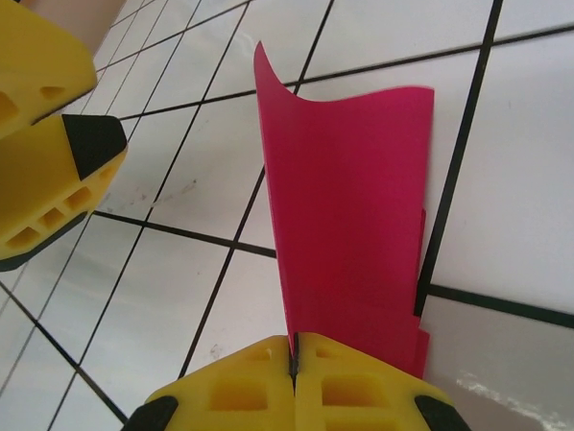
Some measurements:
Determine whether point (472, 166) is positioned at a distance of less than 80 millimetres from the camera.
Nope.
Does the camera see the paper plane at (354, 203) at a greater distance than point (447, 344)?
Yep.
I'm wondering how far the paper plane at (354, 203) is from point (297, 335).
76 millimetres.
